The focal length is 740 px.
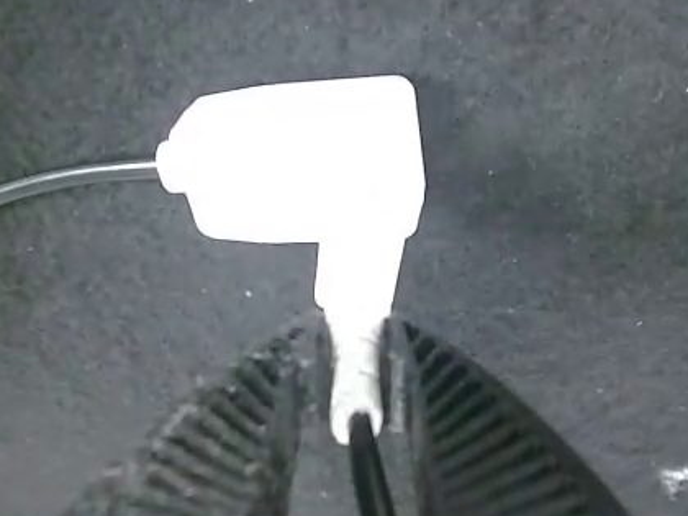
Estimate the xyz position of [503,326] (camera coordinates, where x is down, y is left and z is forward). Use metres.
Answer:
(0.017, -0.040, 0.184)

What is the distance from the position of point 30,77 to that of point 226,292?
2.62 inches

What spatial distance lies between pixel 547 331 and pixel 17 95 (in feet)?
0.443

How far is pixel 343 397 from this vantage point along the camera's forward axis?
132mm

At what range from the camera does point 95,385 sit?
0.718 feet

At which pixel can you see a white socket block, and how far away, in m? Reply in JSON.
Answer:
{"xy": [302, 159], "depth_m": 0.142}

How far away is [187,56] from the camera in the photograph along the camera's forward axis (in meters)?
0.158

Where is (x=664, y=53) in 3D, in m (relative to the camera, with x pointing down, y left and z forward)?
(-0.040, -0.063, 0.141)

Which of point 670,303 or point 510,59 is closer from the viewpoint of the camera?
point 510,59

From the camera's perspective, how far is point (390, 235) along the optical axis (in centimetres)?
13.5

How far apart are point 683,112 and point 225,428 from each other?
10.9cm

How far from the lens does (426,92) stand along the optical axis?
0.153m

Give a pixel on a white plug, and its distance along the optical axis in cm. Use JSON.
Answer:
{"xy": [359, 325], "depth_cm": 13.7}

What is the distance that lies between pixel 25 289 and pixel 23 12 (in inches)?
2.96

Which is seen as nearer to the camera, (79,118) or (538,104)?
(538,104)

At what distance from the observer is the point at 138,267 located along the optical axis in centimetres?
19.3

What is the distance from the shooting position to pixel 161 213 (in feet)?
0.597

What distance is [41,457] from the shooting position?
24.0 centimetres

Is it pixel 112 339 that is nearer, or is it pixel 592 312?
pixel 592 312
